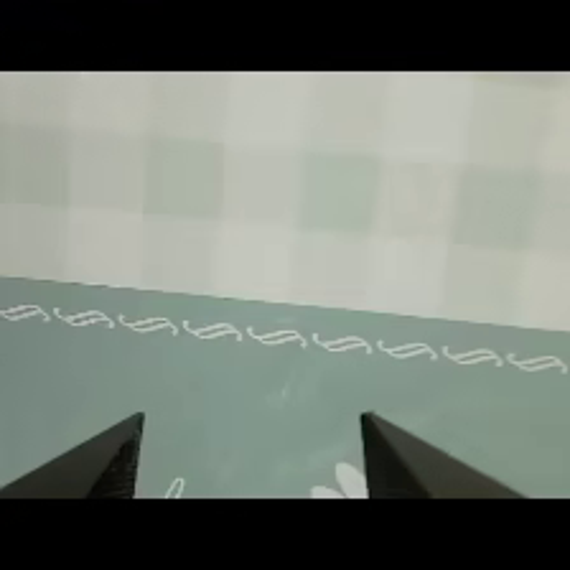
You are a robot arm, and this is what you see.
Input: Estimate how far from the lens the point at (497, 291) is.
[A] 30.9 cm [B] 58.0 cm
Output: [A] 30.9 cm
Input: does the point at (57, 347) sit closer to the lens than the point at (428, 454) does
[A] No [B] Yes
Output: [A] No
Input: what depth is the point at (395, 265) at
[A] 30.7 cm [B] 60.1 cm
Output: [A] 30.7 cm
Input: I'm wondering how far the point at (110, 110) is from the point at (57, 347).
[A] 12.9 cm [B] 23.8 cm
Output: [A] 12.9 cm
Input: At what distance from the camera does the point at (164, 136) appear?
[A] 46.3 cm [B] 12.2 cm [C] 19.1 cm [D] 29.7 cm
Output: [D] 29.7 cm
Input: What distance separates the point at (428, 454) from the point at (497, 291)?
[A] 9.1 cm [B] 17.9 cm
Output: [B] 17.9 cm
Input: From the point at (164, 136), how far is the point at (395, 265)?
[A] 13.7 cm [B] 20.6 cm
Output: [A] 13.7 cm
